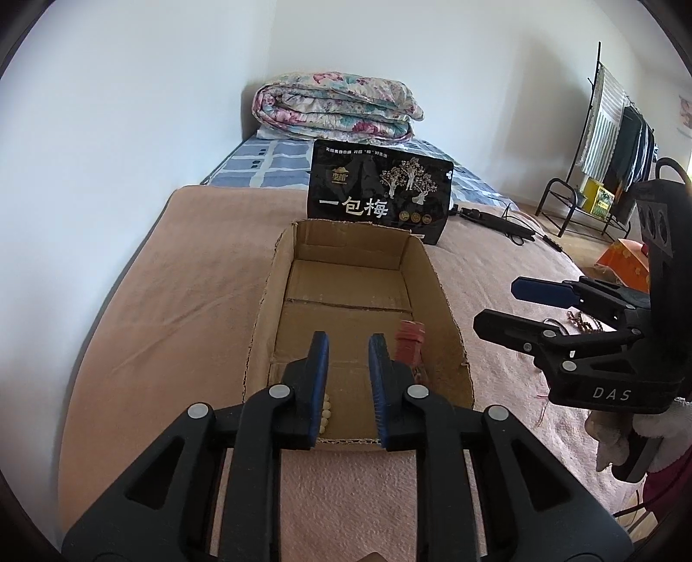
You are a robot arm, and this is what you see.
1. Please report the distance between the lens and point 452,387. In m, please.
0.204m
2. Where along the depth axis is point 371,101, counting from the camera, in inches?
37.7in
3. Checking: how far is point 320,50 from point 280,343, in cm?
158.9cm
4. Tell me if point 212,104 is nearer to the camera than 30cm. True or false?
False
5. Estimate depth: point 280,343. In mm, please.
262mm
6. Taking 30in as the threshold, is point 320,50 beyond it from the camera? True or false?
True
